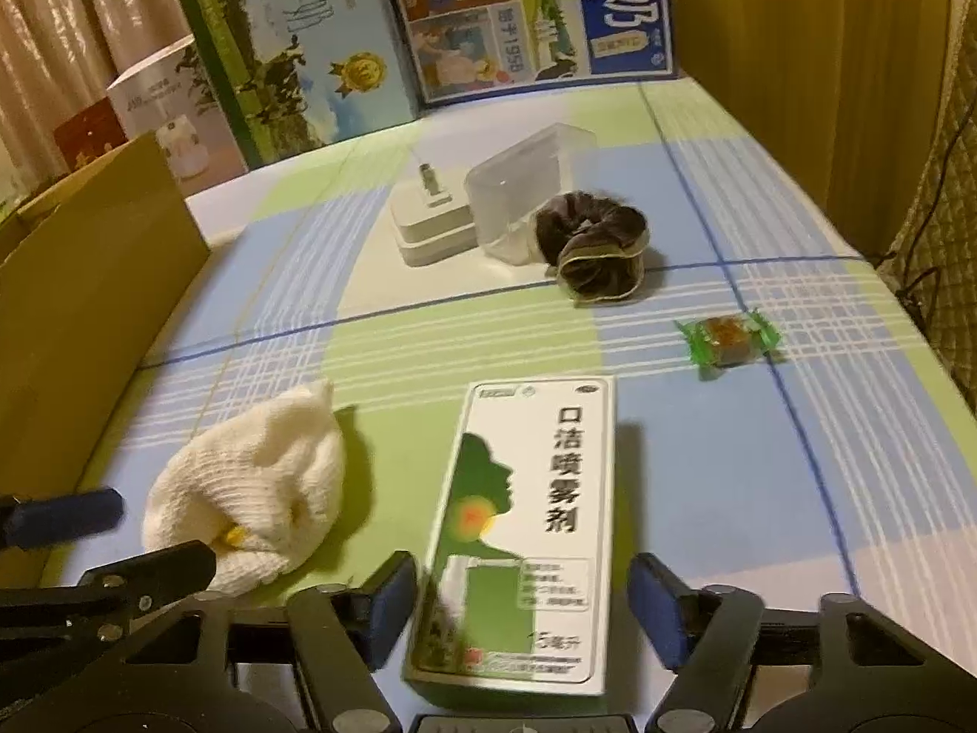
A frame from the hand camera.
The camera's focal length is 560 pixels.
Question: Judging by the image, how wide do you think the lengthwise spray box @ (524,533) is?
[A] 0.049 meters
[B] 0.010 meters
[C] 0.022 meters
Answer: [A]

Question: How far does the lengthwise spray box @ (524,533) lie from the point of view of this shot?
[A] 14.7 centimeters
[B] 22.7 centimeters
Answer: [A]

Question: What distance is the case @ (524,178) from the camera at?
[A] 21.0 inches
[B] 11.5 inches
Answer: [B]

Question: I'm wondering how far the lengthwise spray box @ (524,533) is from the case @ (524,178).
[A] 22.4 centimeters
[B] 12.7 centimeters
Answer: [A]

